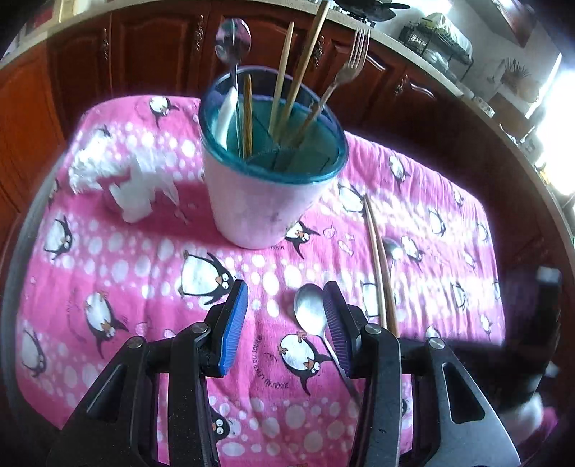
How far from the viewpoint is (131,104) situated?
0.224 metres

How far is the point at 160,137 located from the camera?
0.236 m

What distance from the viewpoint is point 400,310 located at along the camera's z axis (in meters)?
0.233

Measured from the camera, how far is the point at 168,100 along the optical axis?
0.795 ft

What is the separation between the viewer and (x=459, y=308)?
0.855ft

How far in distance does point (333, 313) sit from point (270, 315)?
10.9 centimetres

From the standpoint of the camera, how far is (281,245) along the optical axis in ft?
0.778

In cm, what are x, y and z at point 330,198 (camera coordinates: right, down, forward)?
(6.3, -5.0, 29.5)

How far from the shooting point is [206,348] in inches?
2.80

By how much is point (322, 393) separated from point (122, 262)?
0.735ft

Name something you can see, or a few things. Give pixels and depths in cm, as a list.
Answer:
- crumpled white tissue (136, 196): 19.0 cm
- metal spoon (311, 313): 20.4 cm
- white utensil holder (262, 201): 14.9 cm
- fork (354, 58): 14.2 cm
- pink penguin cloth (119, 259): 17.1 cm

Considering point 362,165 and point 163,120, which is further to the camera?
point 362,165

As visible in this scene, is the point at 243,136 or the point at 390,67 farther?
the point at 390,67

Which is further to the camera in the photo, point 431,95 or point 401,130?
point 401,130

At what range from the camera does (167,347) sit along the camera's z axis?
69 millimetres

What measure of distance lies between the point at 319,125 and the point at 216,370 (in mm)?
199

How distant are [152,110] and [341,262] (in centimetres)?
32.3

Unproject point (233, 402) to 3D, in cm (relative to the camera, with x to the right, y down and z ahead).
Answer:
(-4.1, 13.7, 14.0)
